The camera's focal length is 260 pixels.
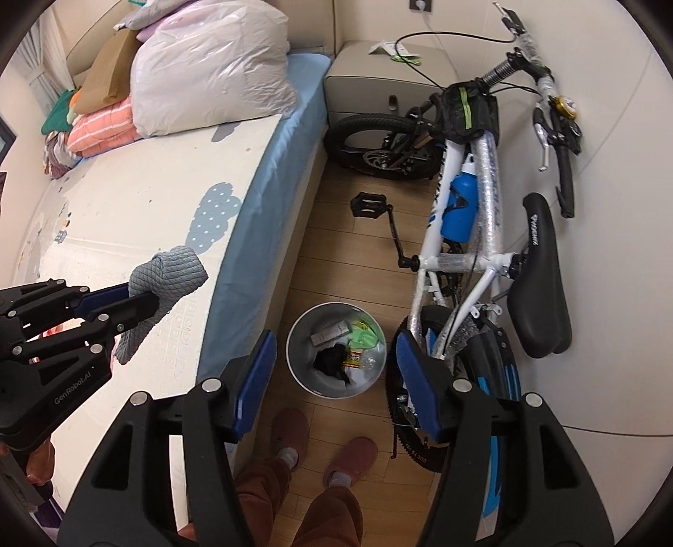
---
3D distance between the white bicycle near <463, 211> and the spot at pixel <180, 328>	57.6 cm.
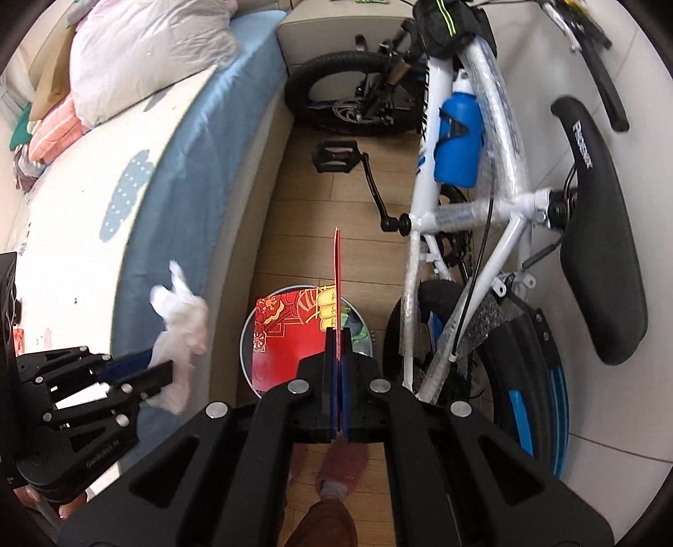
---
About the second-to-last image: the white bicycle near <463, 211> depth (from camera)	47.7 cm.
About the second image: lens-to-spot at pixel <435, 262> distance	45.7 cm.
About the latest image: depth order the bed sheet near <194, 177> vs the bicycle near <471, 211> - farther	The bed sheet.
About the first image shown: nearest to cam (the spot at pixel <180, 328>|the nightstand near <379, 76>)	The spot at pixel <180, 328>.
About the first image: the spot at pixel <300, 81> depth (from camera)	63.1 cm.
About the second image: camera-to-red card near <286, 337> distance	19.8 cm.
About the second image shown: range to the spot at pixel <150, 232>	27.9 cm.
